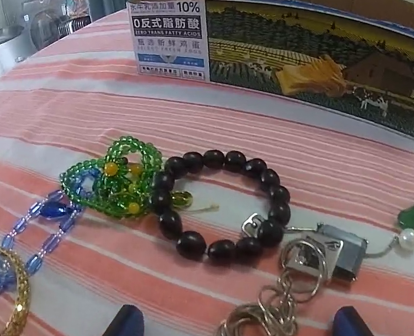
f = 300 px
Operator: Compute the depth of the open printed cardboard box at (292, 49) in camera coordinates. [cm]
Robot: Approx. 21.4cm.
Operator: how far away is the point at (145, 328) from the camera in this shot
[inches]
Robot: Approx. 4.3in.
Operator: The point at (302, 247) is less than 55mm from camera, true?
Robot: No.
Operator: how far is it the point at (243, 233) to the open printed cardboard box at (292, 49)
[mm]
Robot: Approx. 150mm.
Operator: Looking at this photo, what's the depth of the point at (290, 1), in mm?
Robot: Approx. 189mm.
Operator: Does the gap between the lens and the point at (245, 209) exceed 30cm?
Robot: No.
